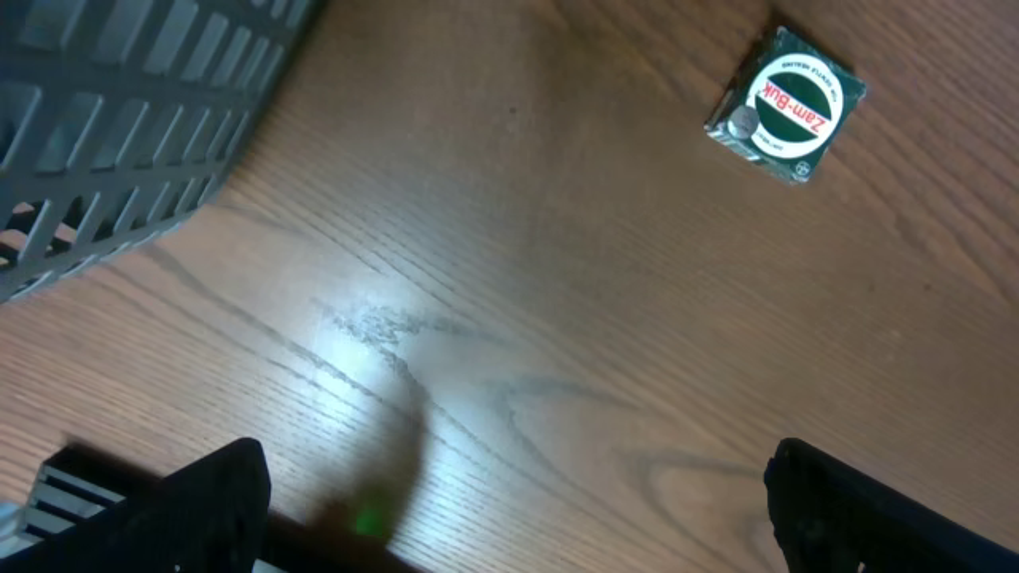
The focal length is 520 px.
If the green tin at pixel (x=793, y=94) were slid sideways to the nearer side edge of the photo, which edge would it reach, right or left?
right
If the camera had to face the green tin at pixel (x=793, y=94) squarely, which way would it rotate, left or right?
right
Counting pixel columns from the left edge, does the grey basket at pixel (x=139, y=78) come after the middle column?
no
